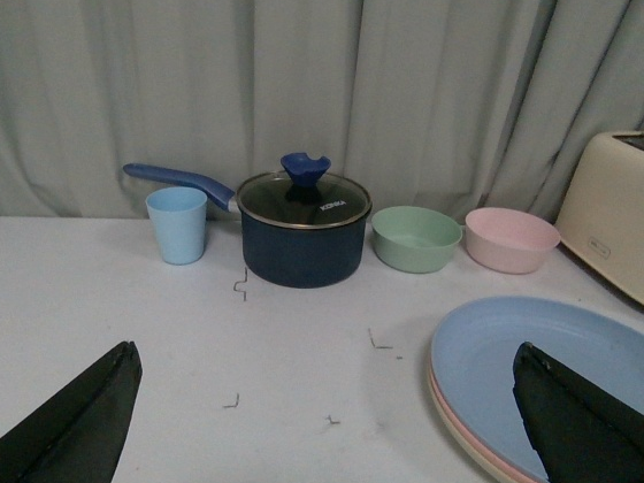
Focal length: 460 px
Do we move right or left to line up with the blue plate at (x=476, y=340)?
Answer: My answer: right.
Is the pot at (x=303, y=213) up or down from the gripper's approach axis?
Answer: In the gripper's own frame, pointing straight at the pot at (x=303, y=213) requires the gripper to move down.
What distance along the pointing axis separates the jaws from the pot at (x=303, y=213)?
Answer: 404 millimetres ahead.
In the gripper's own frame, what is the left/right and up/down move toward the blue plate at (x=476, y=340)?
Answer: The gripper should go 194 millimetres to the right and 241 millimetres down.
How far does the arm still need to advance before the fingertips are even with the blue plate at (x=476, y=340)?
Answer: That'd be 275 millimetres.
